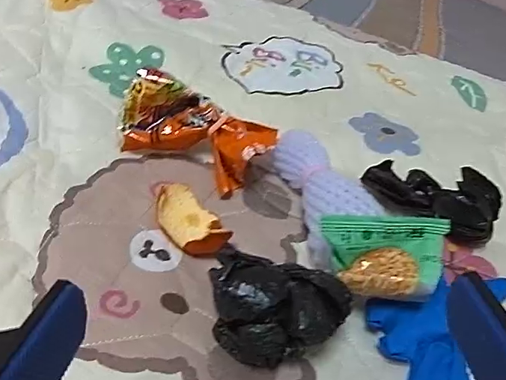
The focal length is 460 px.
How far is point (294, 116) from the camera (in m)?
0.47
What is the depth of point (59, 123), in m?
0.39
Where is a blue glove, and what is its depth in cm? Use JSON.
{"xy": [423, 354], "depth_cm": 25.1}
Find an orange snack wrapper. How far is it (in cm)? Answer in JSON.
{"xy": [183, 124], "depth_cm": 37.1}
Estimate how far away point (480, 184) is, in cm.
35.5
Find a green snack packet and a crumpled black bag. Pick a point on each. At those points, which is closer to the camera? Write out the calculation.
Green snack packet: pixel (384, 252), depth ~ 27.0 cm
Crumpled black bag: pixel (277, 307), depth ~ 22.1 cm
Depths: 22.1 < 27.0
Closer to the camera: crumpled black bag
